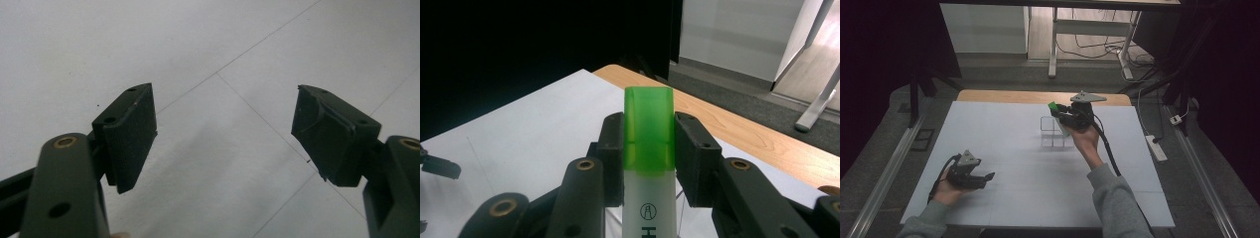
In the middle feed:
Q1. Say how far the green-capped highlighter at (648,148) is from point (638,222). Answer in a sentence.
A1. distance from the green-capped highlighter at (648,148) to point (638,222) is roughly 0.03m

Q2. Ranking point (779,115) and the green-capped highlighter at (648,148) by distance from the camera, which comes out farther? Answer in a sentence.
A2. Between point (779,115) and the green-capped highlighter at (648,148), the more distant from the lens is point (779,115).

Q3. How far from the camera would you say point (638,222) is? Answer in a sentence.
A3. The distance between the camera and point (638,222) comes out to 0.08m.

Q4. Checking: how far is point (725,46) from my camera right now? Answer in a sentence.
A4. From the lens, point (725,46) is about 1.70m away.

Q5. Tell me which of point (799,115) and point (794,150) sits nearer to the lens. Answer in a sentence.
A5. Out of point (799,115) and point (794,150), closest to the camera is point (794,150).

